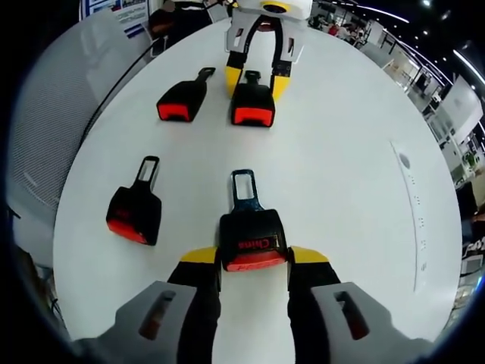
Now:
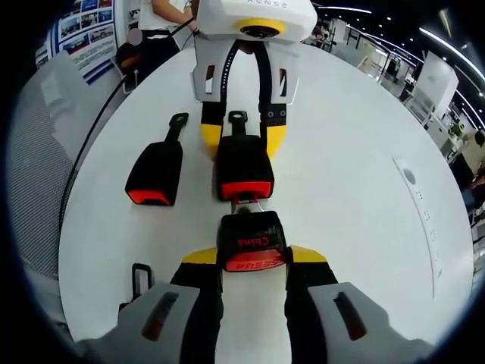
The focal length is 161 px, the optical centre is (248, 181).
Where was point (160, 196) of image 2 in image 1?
[184, 111]
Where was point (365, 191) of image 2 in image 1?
[356, 151]
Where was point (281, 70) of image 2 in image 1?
[290, 39]
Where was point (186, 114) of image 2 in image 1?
[213, 68]
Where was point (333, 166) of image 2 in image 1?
[329, 124]
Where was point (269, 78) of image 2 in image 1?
[281, 43]
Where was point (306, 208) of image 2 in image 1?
[298, 143]
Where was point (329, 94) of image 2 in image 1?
[342, 78]
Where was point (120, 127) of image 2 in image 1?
[152, 74]
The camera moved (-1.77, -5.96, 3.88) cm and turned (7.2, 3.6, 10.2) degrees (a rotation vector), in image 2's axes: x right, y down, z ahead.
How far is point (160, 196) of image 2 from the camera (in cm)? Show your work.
In image 1: (184, 111)
Lens distortion: too large to triangulate
Depth: about 13.2 cm
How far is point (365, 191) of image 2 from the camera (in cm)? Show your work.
In image 1: (356, 151)
Lens distortion: too large to triangulate
Depth: about 17.6 cm
